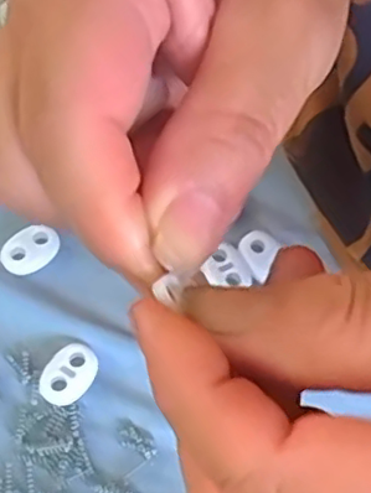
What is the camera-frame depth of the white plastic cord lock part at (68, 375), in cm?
23.5
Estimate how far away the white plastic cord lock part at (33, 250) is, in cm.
25.1
